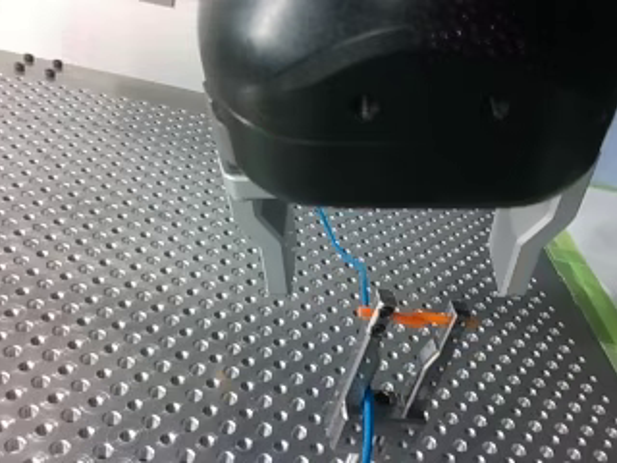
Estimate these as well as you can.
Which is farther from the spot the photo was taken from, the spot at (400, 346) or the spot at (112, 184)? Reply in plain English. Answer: Measured from the camera, the farther of the spot at (400, 346) and the spot at (112, 184) is the spot at (112, 184).
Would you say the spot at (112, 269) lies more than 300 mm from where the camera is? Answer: yes
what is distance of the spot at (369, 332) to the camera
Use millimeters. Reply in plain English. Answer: The spot at (369, 332) lies at roughly 178 mm from the camera.
